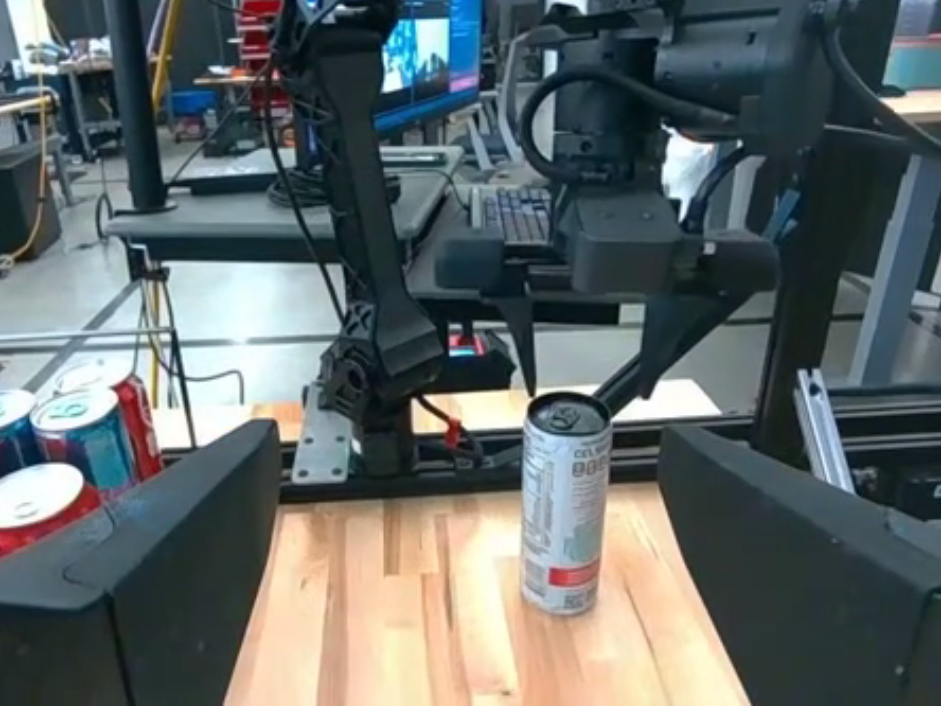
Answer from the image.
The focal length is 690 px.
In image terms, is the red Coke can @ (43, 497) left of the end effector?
Yes
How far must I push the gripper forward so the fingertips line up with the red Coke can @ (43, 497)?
22 cm
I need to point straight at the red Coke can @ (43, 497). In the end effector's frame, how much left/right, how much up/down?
Left by 21 cm / down by 16 cm
